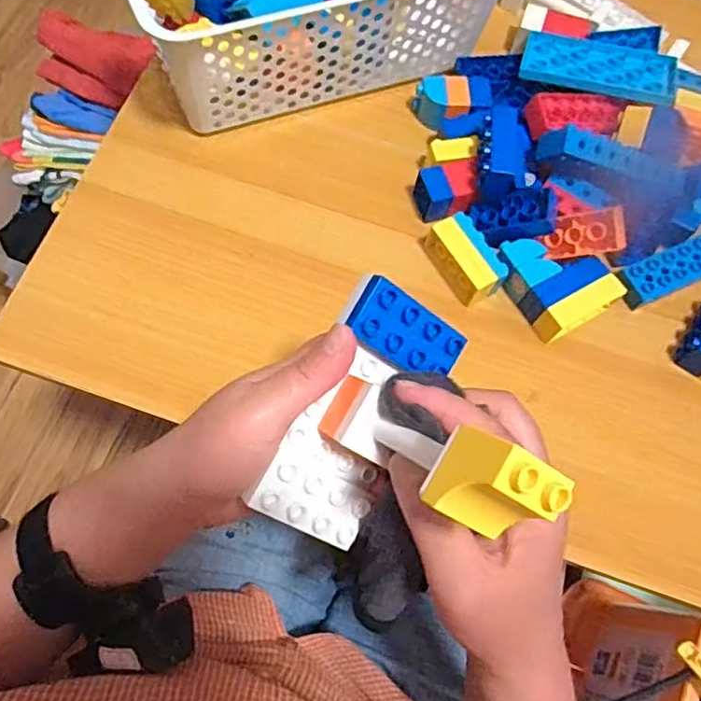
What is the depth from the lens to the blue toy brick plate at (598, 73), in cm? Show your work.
Edge pixels: (520, 57), (675, 83)
Real size across the view ≈ 13.6 cm
Size in the image = √((675 - 520)² + (83 - 57)²) = 157 px
Focal length ≈ 600 px
Distance = focal length × real size / size in the image = 600 × 13.6 / 157 = 52.0 cm
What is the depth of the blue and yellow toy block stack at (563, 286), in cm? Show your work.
Edge pixels: (503, 244), (568, 333)
Real size across the view ≈ 8.5 cm
Size in the image = √((568 - 503)² + (333 - 244)²) = 110 px
Distance = focal length × real size / size in the image = 600 × 8.5 / 110 = 46.4 cm
